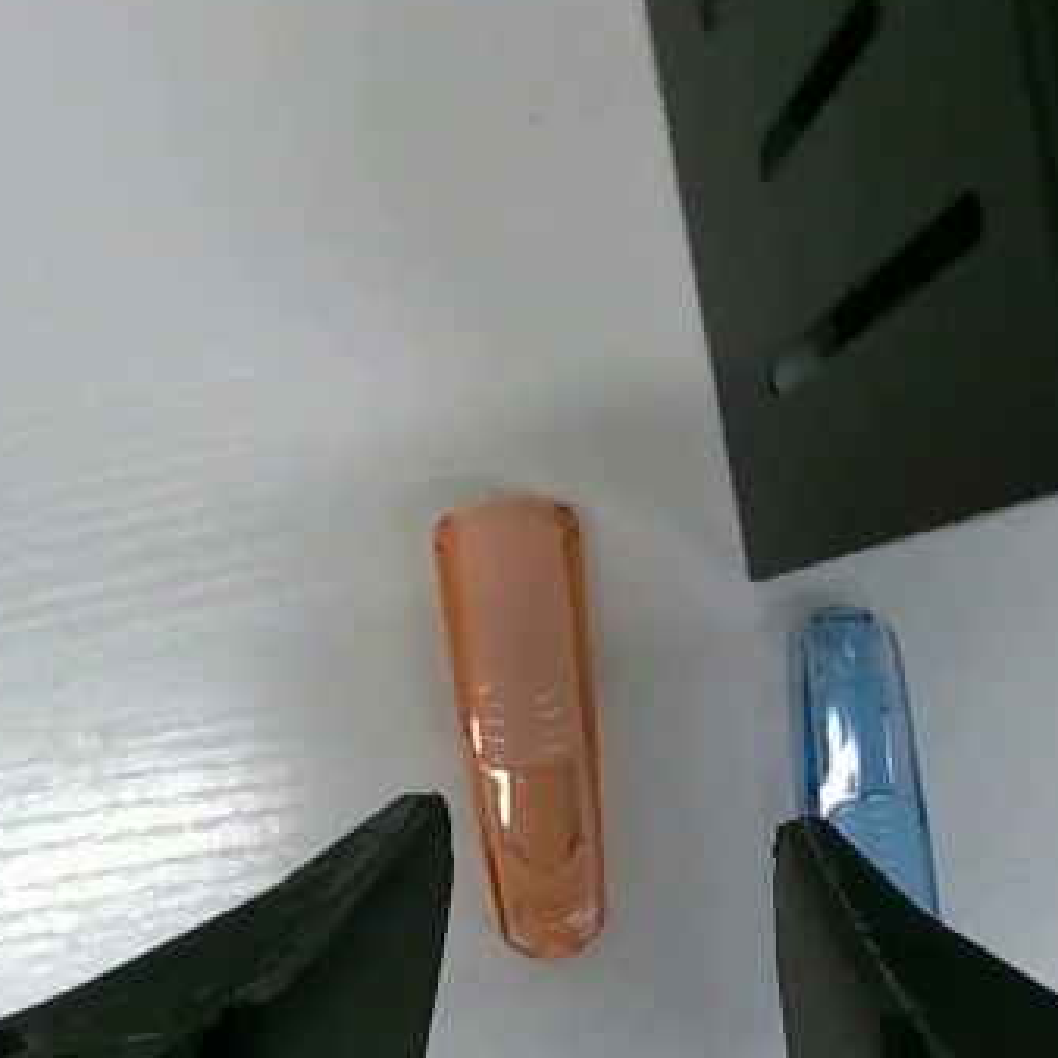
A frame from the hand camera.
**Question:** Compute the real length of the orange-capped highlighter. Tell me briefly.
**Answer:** About 8.5cm, I think.

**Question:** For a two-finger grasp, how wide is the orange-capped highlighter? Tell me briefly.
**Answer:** Looks like 2.4cm.

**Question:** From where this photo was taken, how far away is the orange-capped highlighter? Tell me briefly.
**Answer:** It's roughly 22.6cm from the lens.

